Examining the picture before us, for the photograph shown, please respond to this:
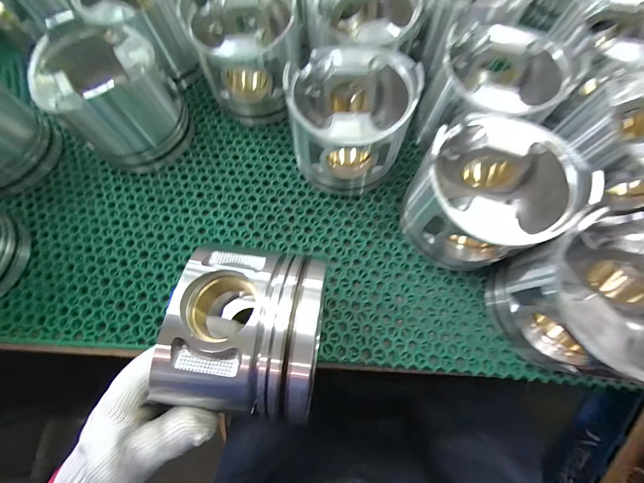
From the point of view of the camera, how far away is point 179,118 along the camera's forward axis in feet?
1.023

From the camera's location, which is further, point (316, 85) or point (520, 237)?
point (316, 85)

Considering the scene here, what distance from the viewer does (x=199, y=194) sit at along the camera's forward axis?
12.19 inches

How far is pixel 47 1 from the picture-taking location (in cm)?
35.1

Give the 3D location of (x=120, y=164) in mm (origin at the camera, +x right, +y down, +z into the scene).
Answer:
(-231, -88, 319)

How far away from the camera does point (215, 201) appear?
1.006 feet

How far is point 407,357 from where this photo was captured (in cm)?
25.0

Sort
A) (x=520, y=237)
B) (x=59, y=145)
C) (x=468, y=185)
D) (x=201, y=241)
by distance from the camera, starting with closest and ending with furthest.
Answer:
(x=520, y=237), (x=468, y=185), (x=201, y=241), (x=59, y=145)

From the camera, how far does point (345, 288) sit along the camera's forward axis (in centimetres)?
27.3

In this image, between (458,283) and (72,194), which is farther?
(72,194)

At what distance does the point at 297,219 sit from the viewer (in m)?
0.297

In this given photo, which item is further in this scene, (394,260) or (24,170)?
(24,170)

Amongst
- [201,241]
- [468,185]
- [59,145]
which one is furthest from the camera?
[59,145]

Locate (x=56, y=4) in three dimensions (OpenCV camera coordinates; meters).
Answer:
(-0.344, -0.308, 0.361)

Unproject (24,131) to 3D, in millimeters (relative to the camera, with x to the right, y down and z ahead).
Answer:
(-318, -118, 297)

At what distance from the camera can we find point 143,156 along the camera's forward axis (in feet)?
1.046

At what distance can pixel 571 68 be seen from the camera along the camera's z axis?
238mm

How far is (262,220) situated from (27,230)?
0.801 feet

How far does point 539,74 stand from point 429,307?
9.63 inches

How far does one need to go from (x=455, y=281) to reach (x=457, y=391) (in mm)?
242

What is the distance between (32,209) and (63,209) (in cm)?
2.7

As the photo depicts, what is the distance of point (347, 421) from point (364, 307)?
237 mm

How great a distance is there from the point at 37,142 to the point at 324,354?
389 millimetres
